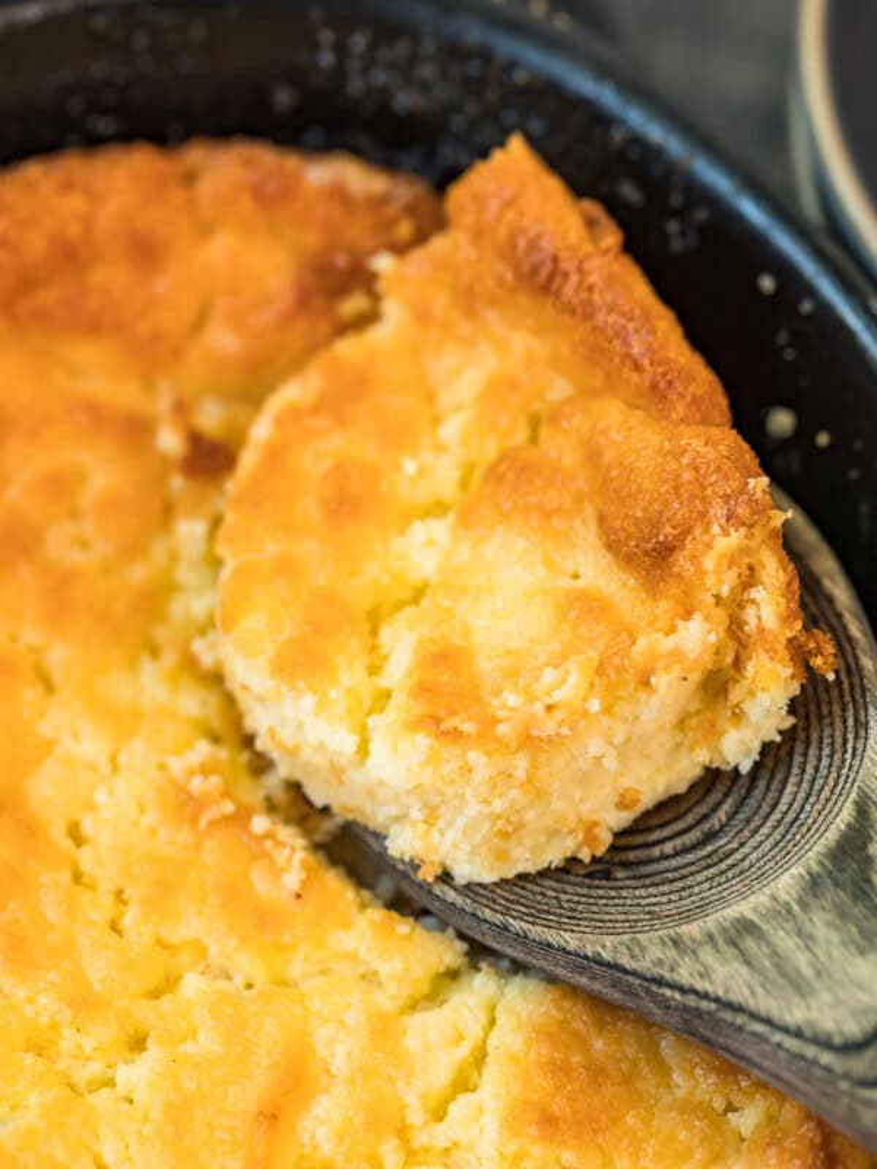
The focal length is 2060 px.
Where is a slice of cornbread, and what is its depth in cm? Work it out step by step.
Position in the image: (506, 548)
Edges: (500, 876), (518, 139)
Span in the image = sqrt((518 - 500)**2 + (876 - 139)**2) = 737 px
True span ~ 8.5 cm
Depth = focal length * true span / span in the image = 2060 * 8.5 / 737 = 23.8 cm
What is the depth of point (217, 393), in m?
0.277
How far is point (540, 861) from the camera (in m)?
0.232
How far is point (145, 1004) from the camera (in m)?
0.229
